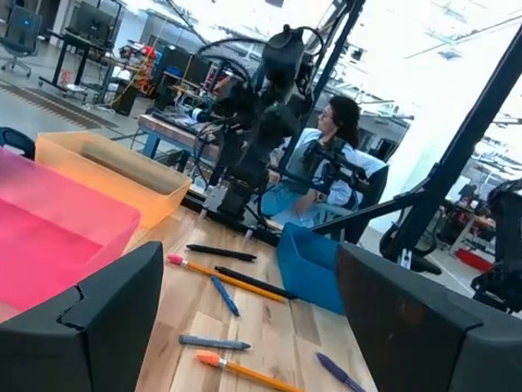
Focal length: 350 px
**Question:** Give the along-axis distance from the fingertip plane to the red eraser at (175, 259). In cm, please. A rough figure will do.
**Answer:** about 37 cm

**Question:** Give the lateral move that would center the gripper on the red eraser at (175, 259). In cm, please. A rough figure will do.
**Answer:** left by 8 cm

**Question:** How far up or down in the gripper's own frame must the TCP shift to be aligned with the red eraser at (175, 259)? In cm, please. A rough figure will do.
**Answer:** down by 21 cm

